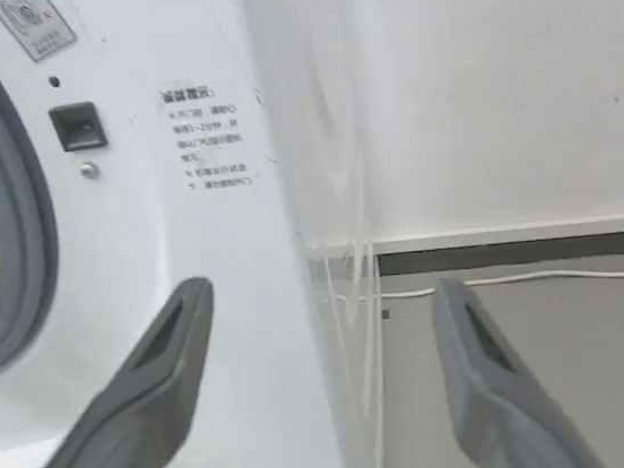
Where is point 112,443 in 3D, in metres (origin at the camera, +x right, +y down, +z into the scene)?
(-0.027, 0.028, 0.072)

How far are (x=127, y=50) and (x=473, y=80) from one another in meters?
0.61

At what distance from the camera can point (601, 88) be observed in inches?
28.80

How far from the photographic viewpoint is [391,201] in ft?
2.80

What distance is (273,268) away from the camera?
27.1 centimetres

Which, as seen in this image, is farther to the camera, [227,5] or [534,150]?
[534,150]

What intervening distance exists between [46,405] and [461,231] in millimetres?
655

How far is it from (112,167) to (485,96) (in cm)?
60.5

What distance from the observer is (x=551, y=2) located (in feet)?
2.27

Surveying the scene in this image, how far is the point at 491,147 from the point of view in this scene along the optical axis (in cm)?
79.1

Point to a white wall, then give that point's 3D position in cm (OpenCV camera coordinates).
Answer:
[605,29], at (36.2, -25.2, 69.6)

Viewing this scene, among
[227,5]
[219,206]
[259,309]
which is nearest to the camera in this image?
[227,5]

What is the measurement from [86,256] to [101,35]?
0.429ft

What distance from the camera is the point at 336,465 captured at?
34.6cm

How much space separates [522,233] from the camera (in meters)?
0.84

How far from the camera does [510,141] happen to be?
783 mm

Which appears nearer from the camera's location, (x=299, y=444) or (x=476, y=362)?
(x=476, y=362)

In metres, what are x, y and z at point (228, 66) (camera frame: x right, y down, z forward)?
(-0.033, -0.067, 0.223)
